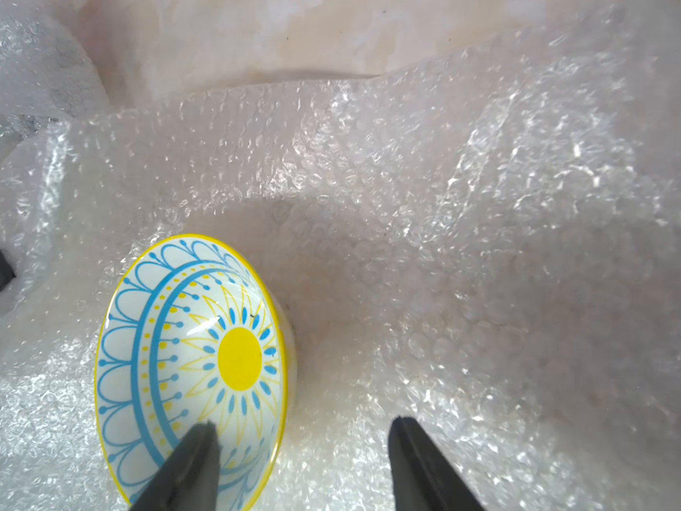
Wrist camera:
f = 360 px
Operator: Suppose another picture is butted against this photo's left edge. Is the bowl at pixel (x=195, y=352) nearer that shared border than the opposite edge?
Robot: yes
Operator: If the bowl at pixel (x=195, y=352) were slid sideways to the nearer side edge of the photo, which edge would it reach, left or right?
Robot: left
